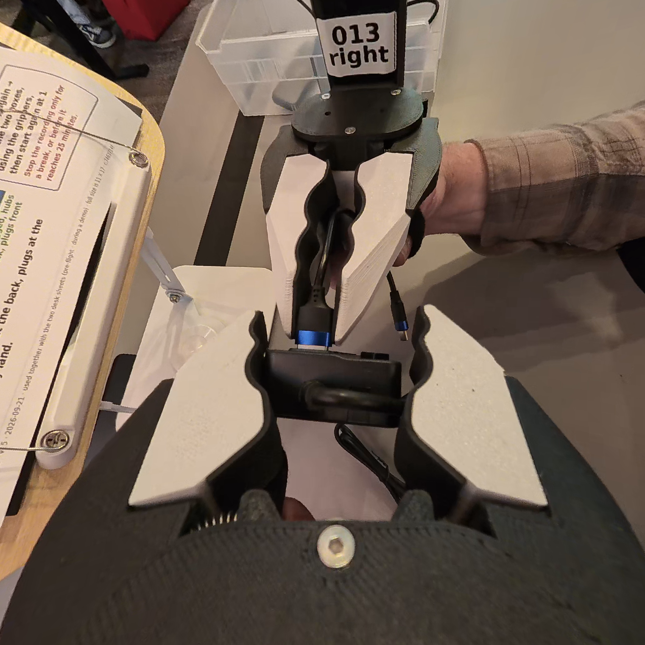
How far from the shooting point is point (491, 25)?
44.0cm

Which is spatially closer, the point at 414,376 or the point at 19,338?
the point at 414,376

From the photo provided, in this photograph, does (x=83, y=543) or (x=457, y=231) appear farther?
(x=457, y=231)

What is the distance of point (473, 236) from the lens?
26.7 cm

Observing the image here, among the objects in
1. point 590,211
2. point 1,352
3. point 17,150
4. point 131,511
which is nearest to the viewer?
point 131,511

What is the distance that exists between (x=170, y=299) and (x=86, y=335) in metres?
0.200

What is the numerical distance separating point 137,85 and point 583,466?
2.635m

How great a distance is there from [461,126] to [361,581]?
486mm

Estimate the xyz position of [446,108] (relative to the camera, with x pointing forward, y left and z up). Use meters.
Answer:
(0.409, -0.167, 0.282)

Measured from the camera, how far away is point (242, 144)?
475mm

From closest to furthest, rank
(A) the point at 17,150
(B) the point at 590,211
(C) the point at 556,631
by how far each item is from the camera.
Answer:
1. (C) the point at 556,631
2. (A) the point at 17,150
3. (B) the point at 590,211

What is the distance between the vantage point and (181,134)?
514 millimetres

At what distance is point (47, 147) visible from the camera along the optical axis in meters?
0.208

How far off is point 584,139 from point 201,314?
0.395 m

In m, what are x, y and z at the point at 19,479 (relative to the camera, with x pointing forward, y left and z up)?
(0.162, 0.155, -0.081)

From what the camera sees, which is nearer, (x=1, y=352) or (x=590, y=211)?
(x=1, y=352)

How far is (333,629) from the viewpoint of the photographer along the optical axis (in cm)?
3.9

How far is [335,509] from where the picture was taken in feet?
0.919

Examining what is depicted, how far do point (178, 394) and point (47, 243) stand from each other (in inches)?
7.09

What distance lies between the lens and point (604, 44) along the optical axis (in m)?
0.386

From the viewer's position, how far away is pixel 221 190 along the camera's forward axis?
1.485ft

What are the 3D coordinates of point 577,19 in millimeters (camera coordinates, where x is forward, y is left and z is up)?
(408, -344, 406)

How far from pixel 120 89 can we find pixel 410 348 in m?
0.333
